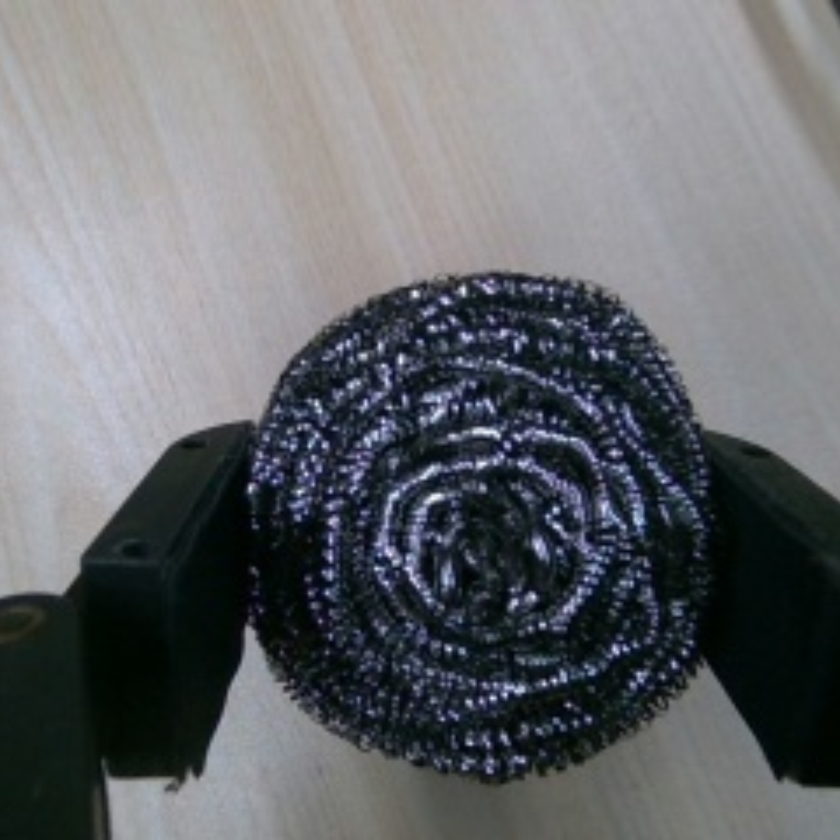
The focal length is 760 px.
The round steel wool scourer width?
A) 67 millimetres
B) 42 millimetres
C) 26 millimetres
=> B
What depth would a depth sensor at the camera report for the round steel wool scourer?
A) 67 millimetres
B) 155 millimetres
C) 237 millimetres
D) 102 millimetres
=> A
